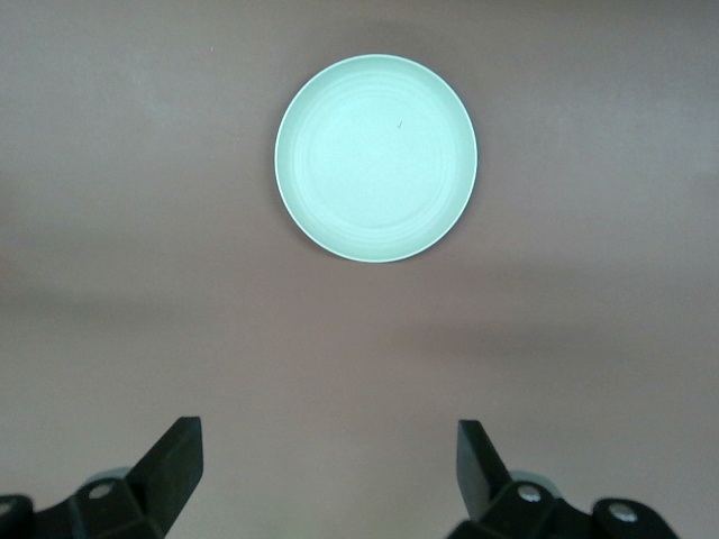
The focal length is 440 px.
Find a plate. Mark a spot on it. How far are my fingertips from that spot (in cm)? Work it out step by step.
Where the fingertips would meet: at (333, 429), depth ≈ 16.4 cm
Plate: at (375, 148), depth ≈ 50.1 cm
Ahead = object depth - fingertip depth = 50.1 - 16.4 = 33.7 cm
Right of the fingertips ≈ 2.6 cm
Down from the fingertips ≈ -20.1 cm
Distance = √(ahead² + right² + down²) = √(33.7² + 2.6² + (-20.1)²) = 39.3 cm
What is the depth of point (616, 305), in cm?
55.1
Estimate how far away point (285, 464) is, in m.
0.60
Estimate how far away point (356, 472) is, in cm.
60.4
